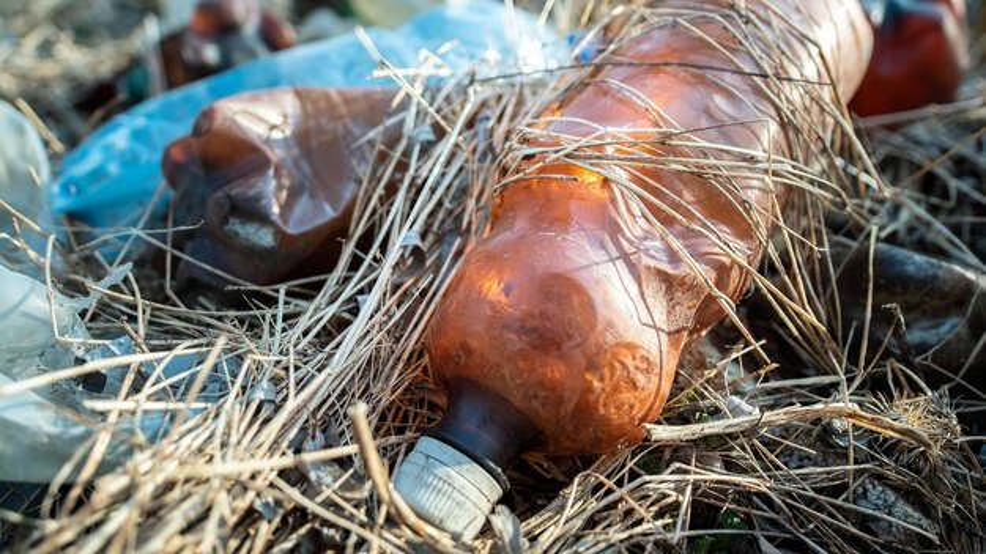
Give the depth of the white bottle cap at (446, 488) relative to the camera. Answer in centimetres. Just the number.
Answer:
37.0
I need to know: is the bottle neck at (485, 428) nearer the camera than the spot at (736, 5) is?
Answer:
Yes.
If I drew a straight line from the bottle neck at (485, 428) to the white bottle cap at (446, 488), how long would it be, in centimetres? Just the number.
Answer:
2.2
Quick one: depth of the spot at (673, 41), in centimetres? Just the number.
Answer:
47.4
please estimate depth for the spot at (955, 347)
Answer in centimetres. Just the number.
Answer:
47.3
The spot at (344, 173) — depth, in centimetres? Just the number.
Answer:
49.2
